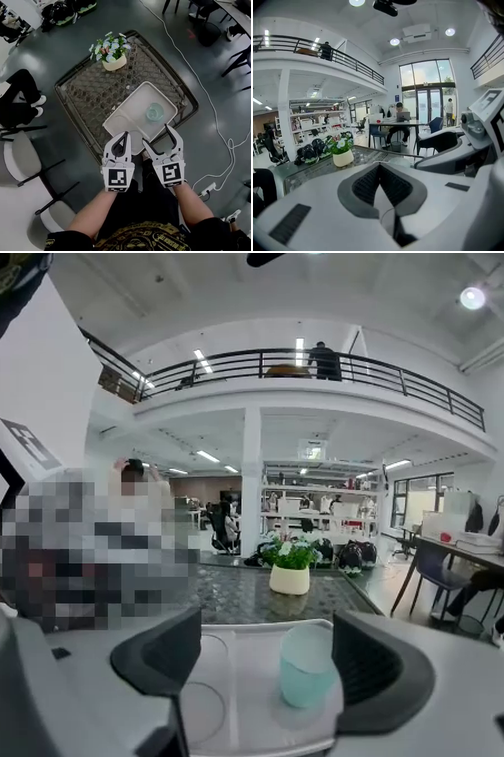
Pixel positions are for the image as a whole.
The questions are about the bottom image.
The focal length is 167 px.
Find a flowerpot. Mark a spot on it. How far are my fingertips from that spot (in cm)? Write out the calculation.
Where the fingertips would meet: at (254, 609), depth ≈ 10.7 cm
Flowerpot: at (292, 578), depth ≈ 47.4 cm
Forward = object depth - fingertip depth = 47.4 - 10.7 = 36.7 cm
Right of the fingertips ≈ 8.5 cm
Down from the fingertips ≈ 8.7 cm
Total distance = sqrt(forward^2 + right^2 + down^2) = sqrt(36.7^2 + 8.5^2 + 8.7^2) = 38.7 cm
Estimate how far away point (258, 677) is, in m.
0.212
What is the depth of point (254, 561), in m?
2.278
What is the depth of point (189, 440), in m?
4.022
